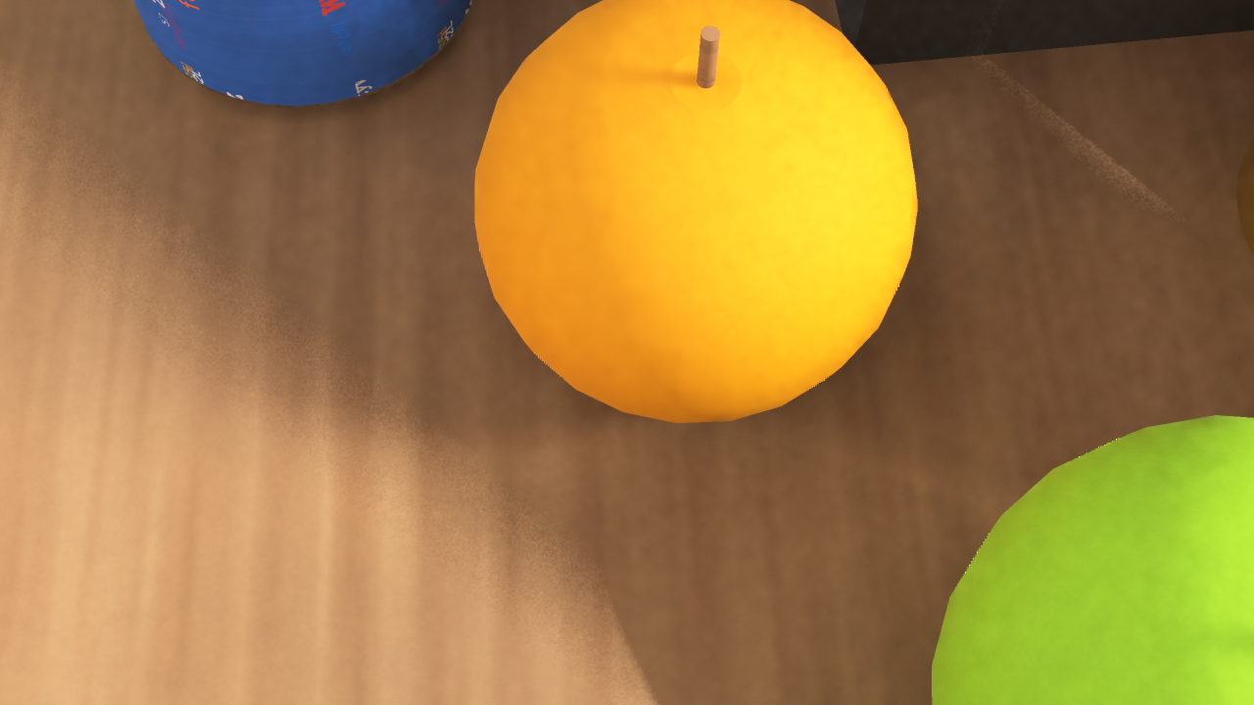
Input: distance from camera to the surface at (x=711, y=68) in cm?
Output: 19.3
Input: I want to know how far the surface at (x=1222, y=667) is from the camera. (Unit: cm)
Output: 15.5
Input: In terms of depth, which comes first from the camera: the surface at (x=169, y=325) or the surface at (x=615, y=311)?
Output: surface at (x=615, y=311)
